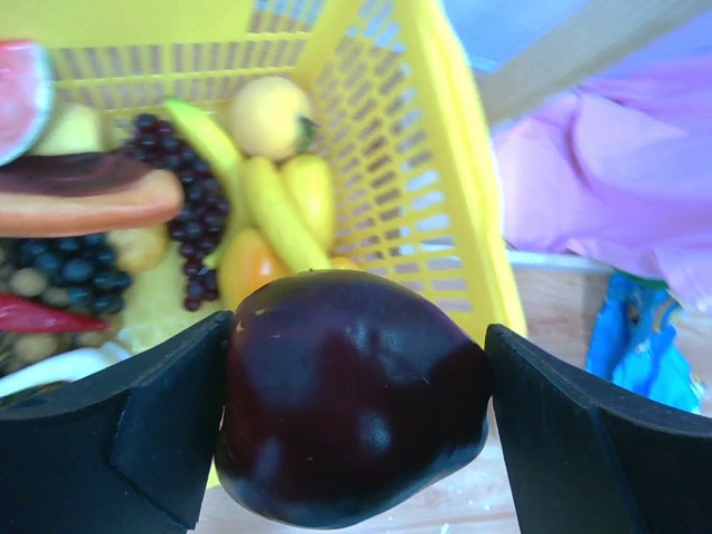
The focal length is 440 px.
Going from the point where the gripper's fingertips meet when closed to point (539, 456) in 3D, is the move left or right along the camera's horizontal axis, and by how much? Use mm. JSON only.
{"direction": "right", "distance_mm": 41}

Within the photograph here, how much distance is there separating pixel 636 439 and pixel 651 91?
0.692 metres

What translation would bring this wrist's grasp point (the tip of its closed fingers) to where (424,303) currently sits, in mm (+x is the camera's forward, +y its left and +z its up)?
(-20, -19, 9)

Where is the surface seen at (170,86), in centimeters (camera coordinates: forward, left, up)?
(39.0, 17.4, 16.8)

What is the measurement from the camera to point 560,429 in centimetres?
8.9

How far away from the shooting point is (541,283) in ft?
1.985

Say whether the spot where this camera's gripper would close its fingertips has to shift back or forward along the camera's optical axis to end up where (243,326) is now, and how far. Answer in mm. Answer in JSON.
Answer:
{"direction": "back", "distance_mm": 31}

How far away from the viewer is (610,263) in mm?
540

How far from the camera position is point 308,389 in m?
0.106

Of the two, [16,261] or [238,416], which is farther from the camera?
[16,261]

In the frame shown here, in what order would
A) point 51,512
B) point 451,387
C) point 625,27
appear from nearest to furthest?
point 51,512 < point 451,387 < point 625,27

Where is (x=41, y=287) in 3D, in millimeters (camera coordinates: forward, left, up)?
(320, 240, -12)

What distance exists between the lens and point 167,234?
396mm

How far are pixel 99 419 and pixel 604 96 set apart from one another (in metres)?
0.702

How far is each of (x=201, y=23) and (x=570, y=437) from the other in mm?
368

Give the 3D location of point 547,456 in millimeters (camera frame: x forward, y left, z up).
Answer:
(95, -41, -41)

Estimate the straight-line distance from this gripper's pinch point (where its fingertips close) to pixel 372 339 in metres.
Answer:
0.039

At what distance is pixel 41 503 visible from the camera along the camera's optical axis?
0.203 feet

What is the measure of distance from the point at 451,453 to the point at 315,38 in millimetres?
370

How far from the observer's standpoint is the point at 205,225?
39.9 centimetres

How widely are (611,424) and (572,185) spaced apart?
2.045 feet

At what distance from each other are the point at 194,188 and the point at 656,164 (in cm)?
54.2

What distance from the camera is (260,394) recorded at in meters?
0.108

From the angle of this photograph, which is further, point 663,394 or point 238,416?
point 663,394

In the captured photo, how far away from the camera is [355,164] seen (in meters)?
0.399

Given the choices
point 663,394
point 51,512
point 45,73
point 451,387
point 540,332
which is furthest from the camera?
point 663,394

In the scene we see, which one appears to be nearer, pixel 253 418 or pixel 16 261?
pixel 253 418
